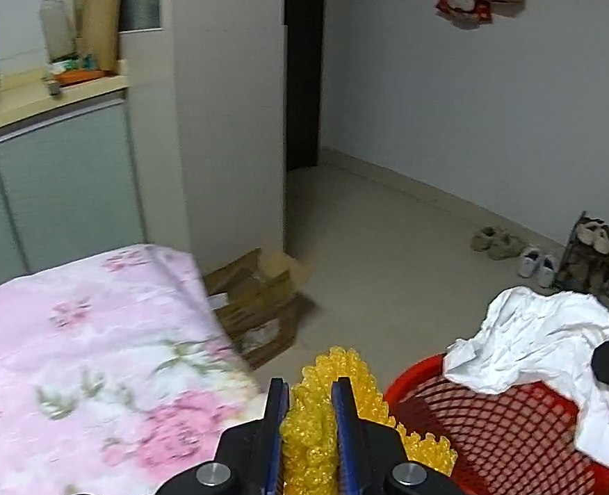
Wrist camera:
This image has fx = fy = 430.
### Range to pixel (330, 94) in m?
About 2.35 meters from the camera.

### Tell me how far into the scene pixel (448, 263) sits, measured from the camera. (in m)
It's roughly 1.68 meters from the lens.

### Say which is more distant from the camera: pixel (2, 327) or pixel (151, 209).
Pixel (151, 209), it's more distant.

